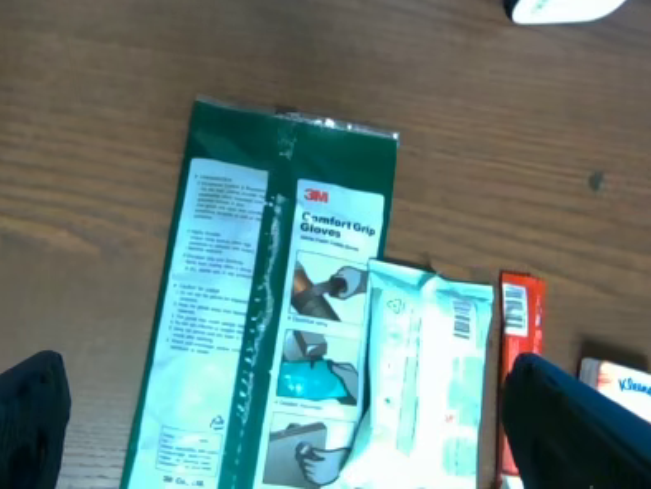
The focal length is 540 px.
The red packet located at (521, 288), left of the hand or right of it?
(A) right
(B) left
(A)

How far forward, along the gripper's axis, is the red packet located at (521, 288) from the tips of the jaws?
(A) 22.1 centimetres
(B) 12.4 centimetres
(A)

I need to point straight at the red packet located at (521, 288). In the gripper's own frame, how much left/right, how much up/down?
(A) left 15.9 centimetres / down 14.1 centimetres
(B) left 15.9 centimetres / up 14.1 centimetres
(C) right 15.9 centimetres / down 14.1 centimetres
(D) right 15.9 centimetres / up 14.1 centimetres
(C)

